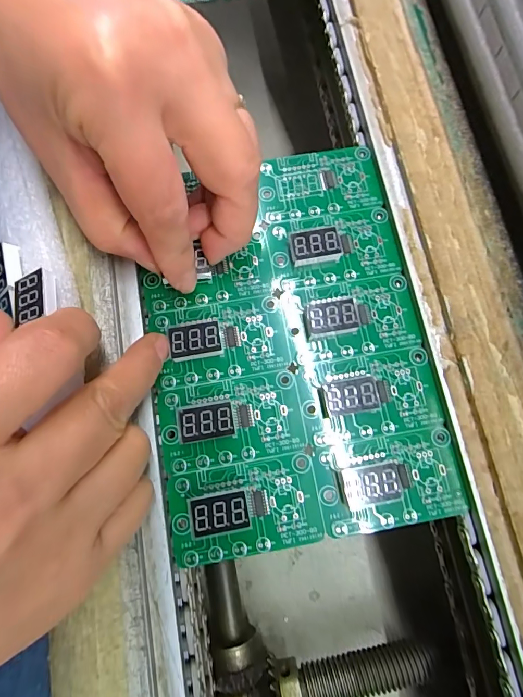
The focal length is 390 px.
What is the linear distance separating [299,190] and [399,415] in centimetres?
12.1

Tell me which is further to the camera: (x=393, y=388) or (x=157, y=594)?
(x=393, y=388)

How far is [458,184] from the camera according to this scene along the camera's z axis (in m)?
0.19

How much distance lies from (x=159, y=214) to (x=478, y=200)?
14.9cm

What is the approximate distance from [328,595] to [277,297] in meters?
0.20

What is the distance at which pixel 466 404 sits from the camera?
0.17m

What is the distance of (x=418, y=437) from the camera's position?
17.2 cm

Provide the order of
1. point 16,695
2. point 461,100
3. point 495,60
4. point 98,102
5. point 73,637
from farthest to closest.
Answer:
point 16,695 > point 461,100 > point 495,60 > point 73,637 > point 98,102

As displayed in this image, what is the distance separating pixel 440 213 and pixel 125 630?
0.22 meters

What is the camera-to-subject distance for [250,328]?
7.20 inches

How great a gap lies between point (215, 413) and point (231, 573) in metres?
0.12

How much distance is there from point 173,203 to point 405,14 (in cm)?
18.7

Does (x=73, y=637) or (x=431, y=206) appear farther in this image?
(x=431, y=206)

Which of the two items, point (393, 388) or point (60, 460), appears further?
point (393, 388)

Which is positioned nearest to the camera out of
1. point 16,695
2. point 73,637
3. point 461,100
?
point 73,637

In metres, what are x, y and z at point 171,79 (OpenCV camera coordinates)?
(-0.027, -0.081, 0.118)

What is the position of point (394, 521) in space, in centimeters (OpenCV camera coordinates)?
(5.6, 7.2, 16.4)

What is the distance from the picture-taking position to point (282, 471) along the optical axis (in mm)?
168

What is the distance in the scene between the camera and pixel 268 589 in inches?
9.96

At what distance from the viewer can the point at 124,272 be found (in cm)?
18.3

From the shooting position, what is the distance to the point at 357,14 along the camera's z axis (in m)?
0.21

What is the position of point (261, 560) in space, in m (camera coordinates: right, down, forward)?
(0.000, 0.140, 0.258)

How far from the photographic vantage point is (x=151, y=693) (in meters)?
0.14
